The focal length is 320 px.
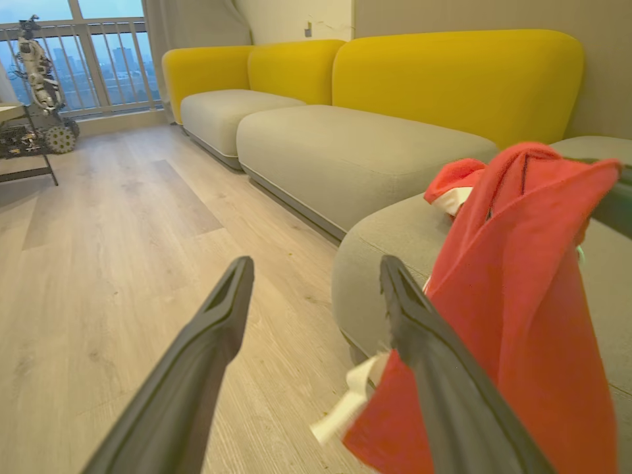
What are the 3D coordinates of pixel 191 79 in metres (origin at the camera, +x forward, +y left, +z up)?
(2.573, 1.009, 1.275)

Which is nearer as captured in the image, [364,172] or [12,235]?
[364,172]

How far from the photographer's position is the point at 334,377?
2.392 ft

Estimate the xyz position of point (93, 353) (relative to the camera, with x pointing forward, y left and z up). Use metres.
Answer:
(0.820, 0.563, -0.294)

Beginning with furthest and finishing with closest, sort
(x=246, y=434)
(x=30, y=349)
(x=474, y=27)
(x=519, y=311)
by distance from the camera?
(x=474, y=27) > (x=30, y=349) > (x=246, y=434) > (x=519, y=311)

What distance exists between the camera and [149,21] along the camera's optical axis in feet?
9.717

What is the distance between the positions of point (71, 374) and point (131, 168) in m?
1.676

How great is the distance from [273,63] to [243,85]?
1.779 feet

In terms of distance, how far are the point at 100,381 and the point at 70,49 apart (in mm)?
3570

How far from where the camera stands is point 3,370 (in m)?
0.782

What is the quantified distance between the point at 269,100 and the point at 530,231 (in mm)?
2037

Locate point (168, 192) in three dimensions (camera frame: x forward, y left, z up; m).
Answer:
(1.718, 0.787, 0.238)

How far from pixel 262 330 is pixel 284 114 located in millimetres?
1065

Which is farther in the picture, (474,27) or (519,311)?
(474,27)

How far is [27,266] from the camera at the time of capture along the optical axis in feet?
3.866

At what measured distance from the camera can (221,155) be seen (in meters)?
1.930

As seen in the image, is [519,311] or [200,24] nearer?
[519,311]

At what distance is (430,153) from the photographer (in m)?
0.941

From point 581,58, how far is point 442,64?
18.11 inches

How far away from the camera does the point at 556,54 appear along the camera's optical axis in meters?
0.958

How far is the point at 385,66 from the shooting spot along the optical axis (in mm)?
1464

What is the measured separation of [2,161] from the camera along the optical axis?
2450 mm

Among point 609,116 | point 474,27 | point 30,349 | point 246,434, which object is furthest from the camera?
point 474,27
